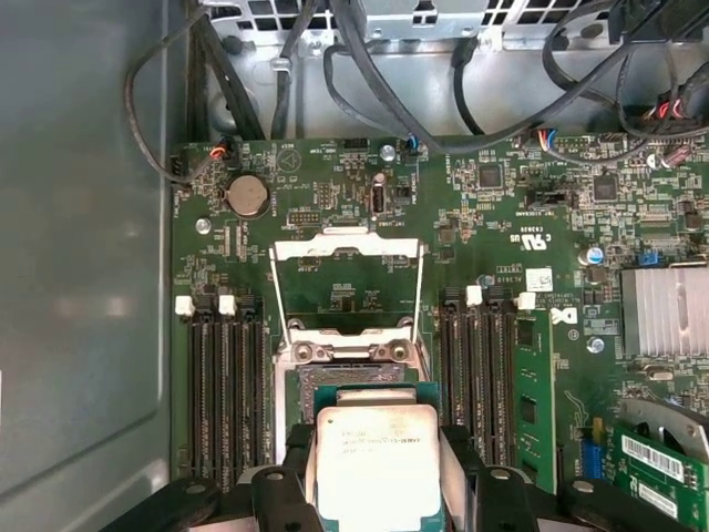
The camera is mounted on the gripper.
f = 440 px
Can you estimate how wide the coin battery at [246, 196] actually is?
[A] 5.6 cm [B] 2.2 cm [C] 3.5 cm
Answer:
B
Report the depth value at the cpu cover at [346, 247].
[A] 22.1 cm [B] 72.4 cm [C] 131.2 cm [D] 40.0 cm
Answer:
A
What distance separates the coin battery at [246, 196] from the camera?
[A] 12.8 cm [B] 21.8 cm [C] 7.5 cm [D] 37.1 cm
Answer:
B
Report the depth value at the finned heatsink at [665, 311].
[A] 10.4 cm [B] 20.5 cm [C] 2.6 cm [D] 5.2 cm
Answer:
B
